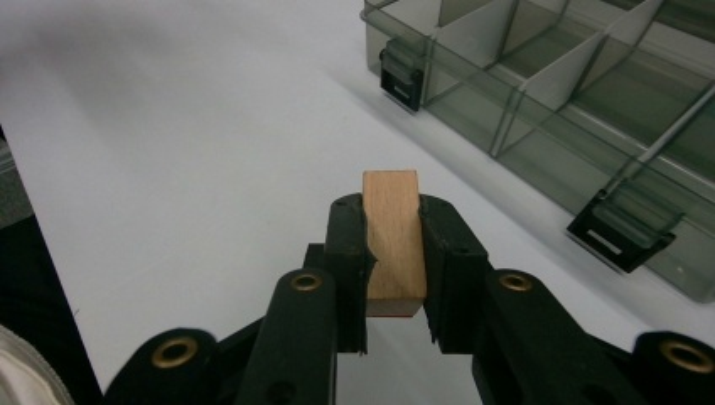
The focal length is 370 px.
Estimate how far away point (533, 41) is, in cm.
19.4
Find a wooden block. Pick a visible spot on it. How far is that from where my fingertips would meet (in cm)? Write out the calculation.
Where the fingertips would meet: pixel (385, 223), depth ≈ 11.2 cm
Wooden block: pixel (390, 193), depth ≈ 9.1 cm
Ahead = object depth − fingertip depth = 9.1 − 11.2 = -2.1 cm
Right of the fingertips ≈ -0.1 cm
Down from the fingertips ≈ -0.9 cm
Distance = √(ahead² + right² + down²) = √((-2.1)² + (-0.1)² + (-0.9)²) = 2.3 cm
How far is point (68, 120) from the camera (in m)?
0.202
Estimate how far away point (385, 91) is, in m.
0.209
